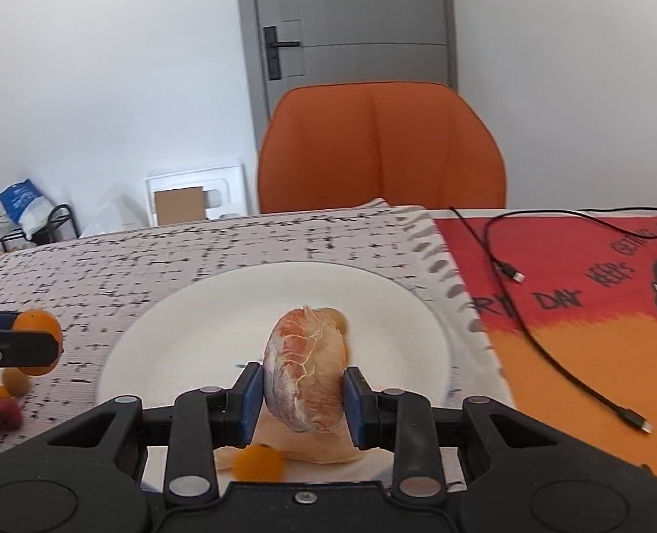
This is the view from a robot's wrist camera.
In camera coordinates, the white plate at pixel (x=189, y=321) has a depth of 27 cm.
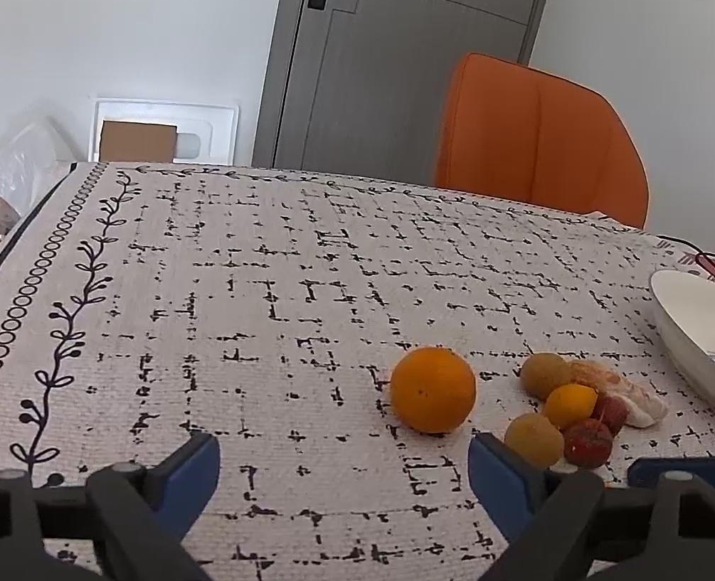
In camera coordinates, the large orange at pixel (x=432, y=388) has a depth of 22 cm.
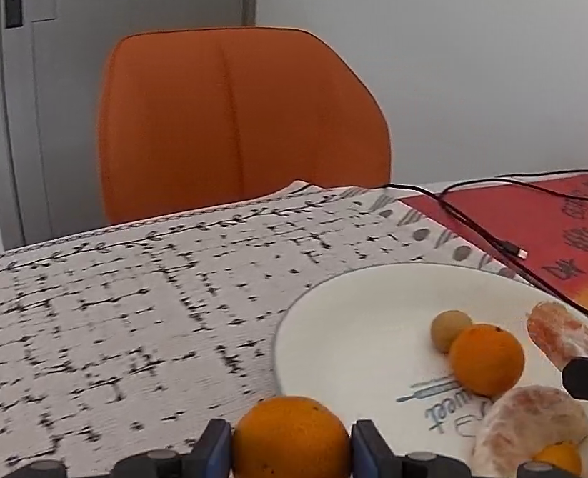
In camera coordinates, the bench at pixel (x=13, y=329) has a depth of 31 cm.
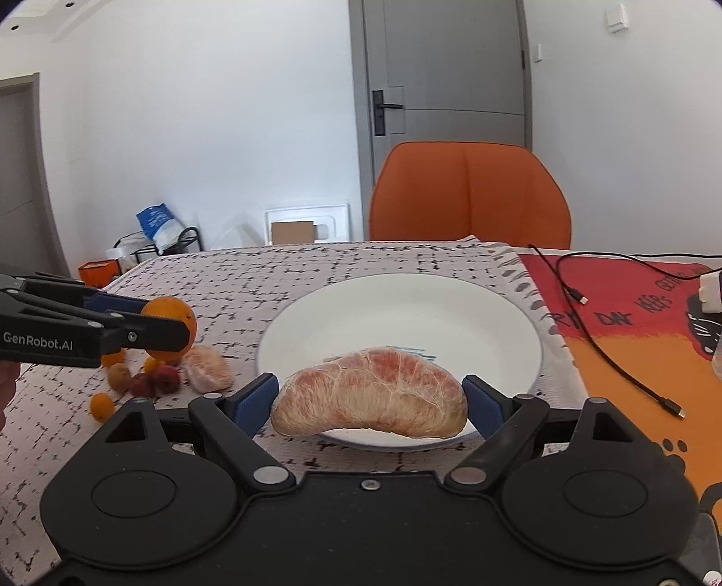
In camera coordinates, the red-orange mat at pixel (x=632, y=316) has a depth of 30 cm.
